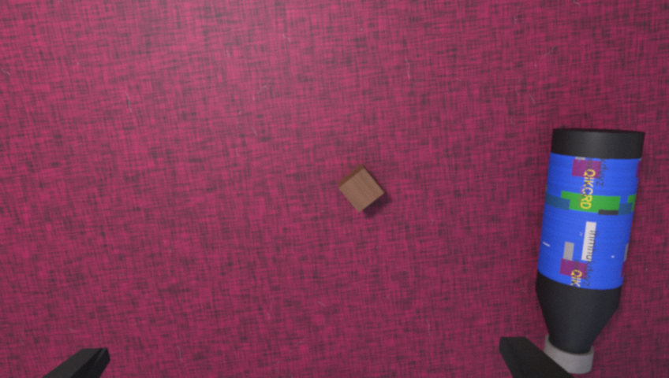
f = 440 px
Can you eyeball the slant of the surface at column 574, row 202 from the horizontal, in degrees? 46 degrees
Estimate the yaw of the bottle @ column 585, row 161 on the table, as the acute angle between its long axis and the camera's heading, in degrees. 0 degrees
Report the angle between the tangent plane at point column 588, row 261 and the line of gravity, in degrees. 69 degrees
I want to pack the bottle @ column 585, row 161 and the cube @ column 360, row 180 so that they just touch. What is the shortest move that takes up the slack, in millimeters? 106 mm
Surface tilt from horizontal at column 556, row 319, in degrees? 59 degrees
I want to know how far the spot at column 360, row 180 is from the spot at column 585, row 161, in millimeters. 134 mm
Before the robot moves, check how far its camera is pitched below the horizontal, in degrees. 79 degrees
